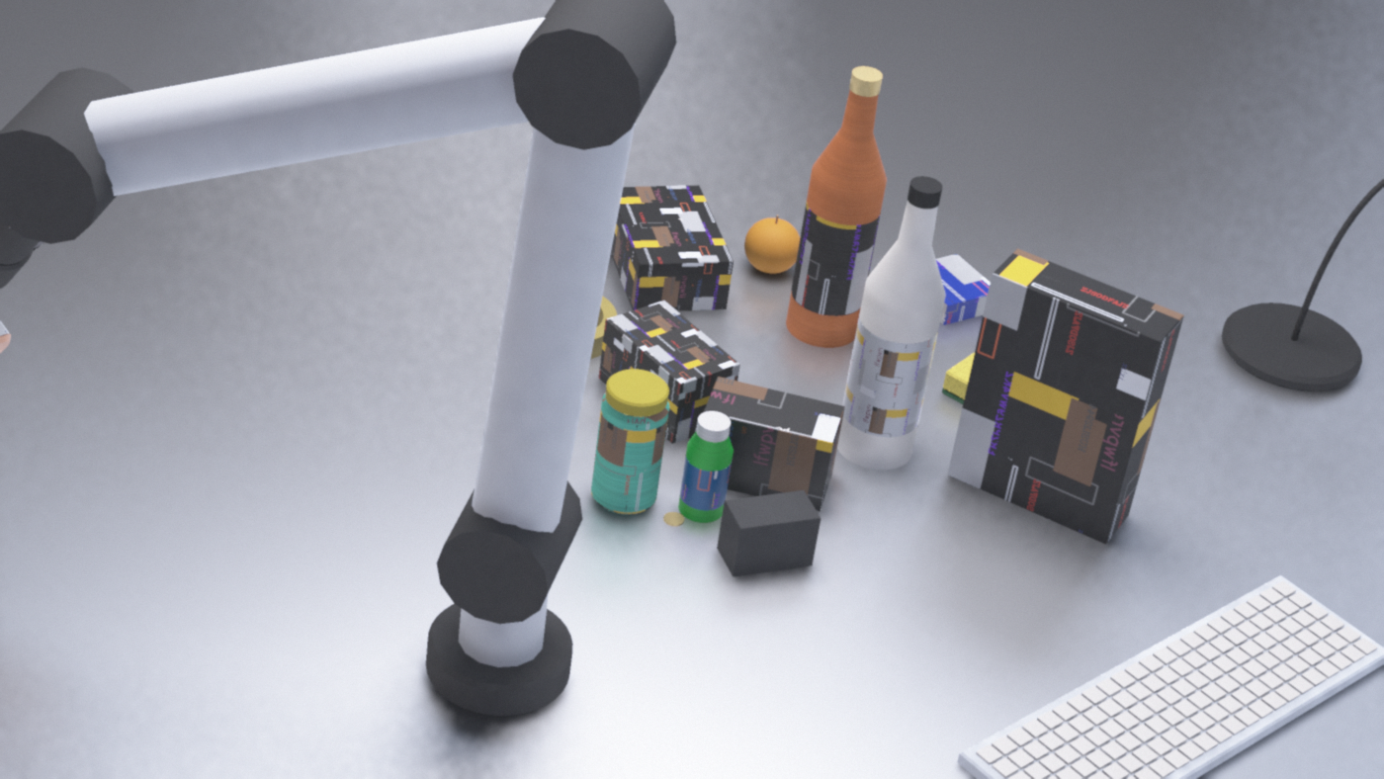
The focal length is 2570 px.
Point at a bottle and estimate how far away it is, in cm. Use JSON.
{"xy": [839, 224], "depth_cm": 256.7}
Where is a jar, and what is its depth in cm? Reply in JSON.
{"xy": [630, 442], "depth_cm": 233.2}
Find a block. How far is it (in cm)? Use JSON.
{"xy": [768, 533], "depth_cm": 231.5}
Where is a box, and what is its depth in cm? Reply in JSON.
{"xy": [669, 359], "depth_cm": 247.6}
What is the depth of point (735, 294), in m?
2.72
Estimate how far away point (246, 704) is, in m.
2.12
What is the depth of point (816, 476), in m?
2.40
